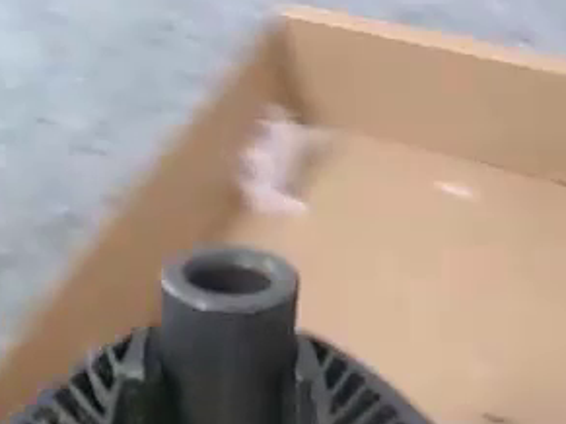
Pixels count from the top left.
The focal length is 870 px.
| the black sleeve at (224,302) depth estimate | 109 millimeters |
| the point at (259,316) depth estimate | 109 millimeters |
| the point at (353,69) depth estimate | 259 millimeters |
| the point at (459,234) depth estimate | 245 millimeters |
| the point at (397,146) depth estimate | 272 millimeters |
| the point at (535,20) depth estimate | 322 millimeters |
